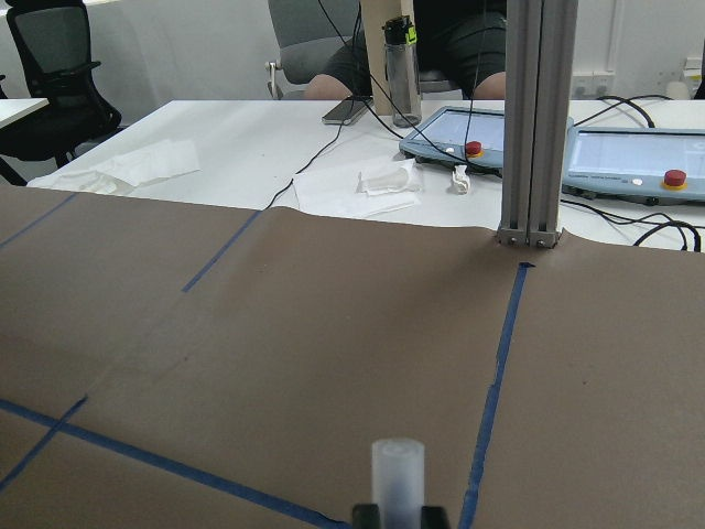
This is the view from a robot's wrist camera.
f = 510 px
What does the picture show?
A table covered in brown paper marked with tape, with a metal post, a white desk holding devices and cables, and a seated person behind.
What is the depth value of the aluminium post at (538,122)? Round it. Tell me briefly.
The aluminium post at (538,122) lies at roughly 20 inches from the camera.
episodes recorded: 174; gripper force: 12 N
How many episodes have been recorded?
174 episodes have been recorded.
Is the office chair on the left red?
No, it's black.
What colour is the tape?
The tape is blue.
